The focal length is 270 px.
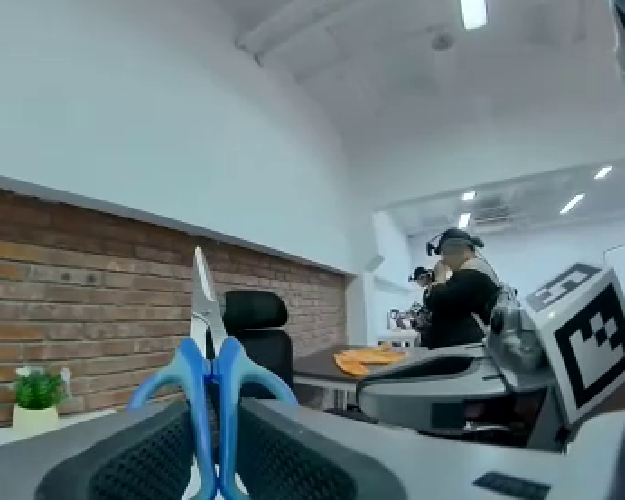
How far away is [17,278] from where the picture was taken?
1.551 ft

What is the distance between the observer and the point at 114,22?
29.92 inches

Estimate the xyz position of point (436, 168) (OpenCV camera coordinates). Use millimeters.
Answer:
(1339, -849, 2968)

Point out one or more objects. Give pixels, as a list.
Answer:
- blue handles (212, 408)

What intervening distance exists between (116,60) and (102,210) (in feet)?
2.058

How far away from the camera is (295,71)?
249.1 cm

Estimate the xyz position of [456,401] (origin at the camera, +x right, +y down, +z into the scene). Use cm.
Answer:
(9.7, 9.3, 16.4)

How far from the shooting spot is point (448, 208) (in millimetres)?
5994

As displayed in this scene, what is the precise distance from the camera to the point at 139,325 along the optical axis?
32.98 inches

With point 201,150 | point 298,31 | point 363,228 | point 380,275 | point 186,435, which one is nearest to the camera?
point 186,435

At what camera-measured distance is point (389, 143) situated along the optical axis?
325.3 centimetres

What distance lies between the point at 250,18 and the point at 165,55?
1.241m

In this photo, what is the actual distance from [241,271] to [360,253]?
1.804 meters

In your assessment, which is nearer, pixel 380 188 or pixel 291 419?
pixel 291 419

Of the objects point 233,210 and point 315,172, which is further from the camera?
point 315,172

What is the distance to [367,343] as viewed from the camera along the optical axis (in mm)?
2826

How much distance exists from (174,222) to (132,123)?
1.356ft

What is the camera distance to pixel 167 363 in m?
0.915
